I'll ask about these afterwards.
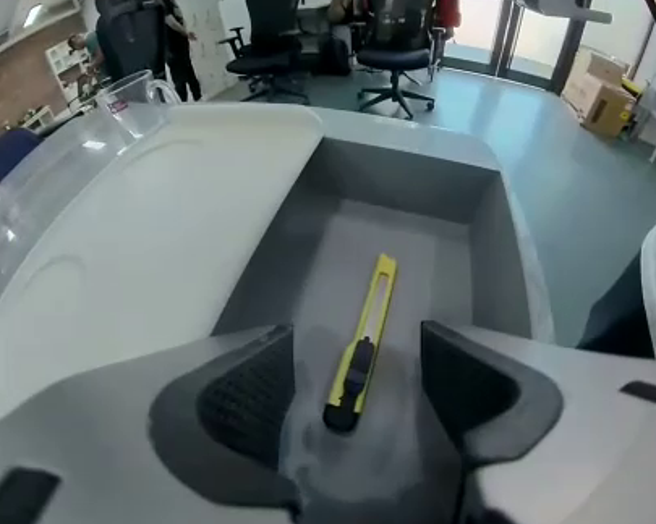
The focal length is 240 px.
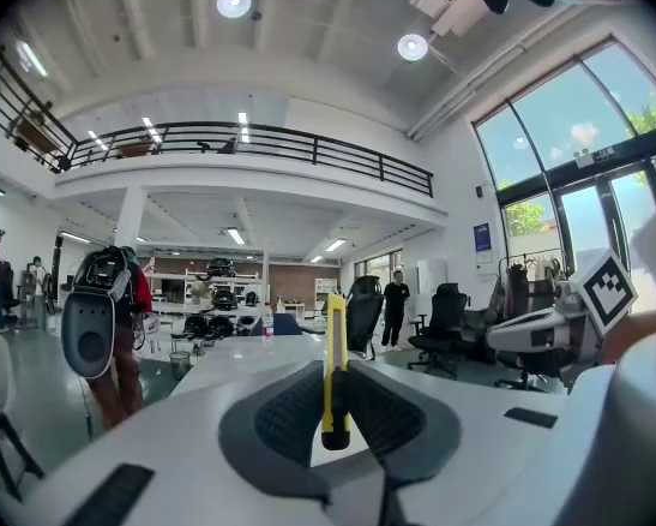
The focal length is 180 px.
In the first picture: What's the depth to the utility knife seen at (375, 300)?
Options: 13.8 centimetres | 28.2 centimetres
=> 13.8 centimetres
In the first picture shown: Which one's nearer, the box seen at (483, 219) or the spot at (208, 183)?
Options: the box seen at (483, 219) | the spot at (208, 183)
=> the spot at (208, 183)
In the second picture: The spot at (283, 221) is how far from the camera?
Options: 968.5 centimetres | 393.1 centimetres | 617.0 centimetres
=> 393.1 centimetres
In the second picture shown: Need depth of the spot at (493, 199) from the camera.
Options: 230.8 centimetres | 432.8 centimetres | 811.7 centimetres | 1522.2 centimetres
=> 230.8 centimetres
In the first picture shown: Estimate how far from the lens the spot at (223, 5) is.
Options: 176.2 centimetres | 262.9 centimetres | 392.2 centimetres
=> 176.2 centimetres
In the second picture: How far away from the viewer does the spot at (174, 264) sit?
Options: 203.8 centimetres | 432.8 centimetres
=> 432.8 centimetres
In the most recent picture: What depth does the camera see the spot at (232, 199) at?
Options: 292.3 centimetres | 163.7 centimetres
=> 292.3 centimetres
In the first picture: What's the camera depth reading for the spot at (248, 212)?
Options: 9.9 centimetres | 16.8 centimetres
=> 9.9 centimetres
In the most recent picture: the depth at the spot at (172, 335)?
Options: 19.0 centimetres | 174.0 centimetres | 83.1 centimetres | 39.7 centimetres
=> 174.0 centimetres
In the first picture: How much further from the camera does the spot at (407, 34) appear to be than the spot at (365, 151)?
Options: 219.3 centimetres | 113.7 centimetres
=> 113.7 centimetres
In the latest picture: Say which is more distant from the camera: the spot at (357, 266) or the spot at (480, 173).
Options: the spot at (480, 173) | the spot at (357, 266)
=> the spot at (357, 266)
